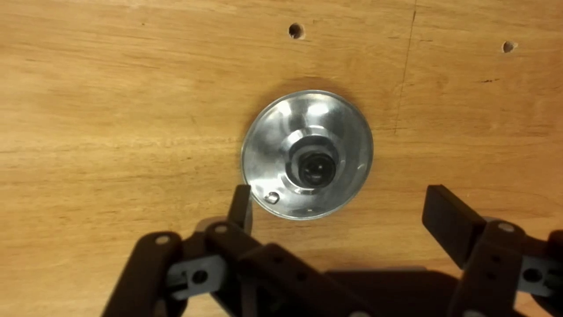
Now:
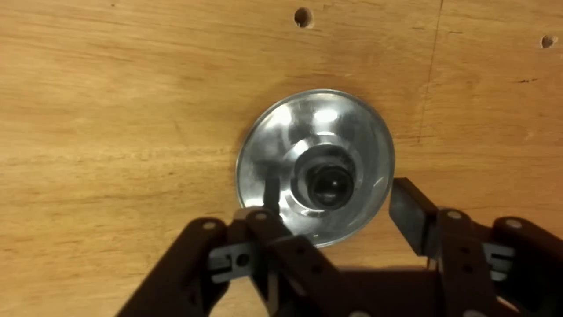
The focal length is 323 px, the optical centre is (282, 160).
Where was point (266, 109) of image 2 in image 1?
[265, 106]
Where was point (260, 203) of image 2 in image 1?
[261, 183]
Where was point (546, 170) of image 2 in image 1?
[508, 157]
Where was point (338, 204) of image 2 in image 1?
[323, 184]
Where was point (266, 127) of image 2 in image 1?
[266, 121]
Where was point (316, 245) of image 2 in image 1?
[307, 217]
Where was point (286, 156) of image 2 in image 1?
[282, 144]
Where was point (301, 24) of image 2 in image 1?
[295, 36]
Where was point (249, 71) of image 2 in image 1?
[251, 75]
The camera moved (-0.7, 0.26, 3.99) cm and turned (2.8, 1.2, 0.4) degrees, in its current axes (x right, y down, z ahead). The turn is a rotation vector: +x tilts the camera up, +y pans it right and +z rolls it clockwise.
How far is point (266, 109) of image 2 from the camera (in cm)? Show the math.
Match in image 1: (265, 106)
Lens distortion: small
Corrected for the turn = (265, 106) rotated by (-2.8, -1.2, -0.4) degrees = (258, 122)
Disparity in y = 122 - 109 = 13 px
Pixels from centre = 122 - 160 = -38 px
Depth = (focal length · move down - pixels from centre · move ahead) / disparity = (323 · 0.26 - (-38) · 3.99) / 13 = (83.98 - (-151.62)) / 13 = 235.6 / 13 = 18.1 cm
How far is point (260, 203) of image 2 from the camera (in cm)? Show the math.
Match in image 1: (261, 183)
Lens distortion: small
Corrected for the turn = (261, 183) rotated by (-2.8, -1.2, -0.4) degrees = (254, 199)
Disparity in x = 254 - 260 = -6 px, too small to triangulate
Estimated depth ≈ 17.6 cm
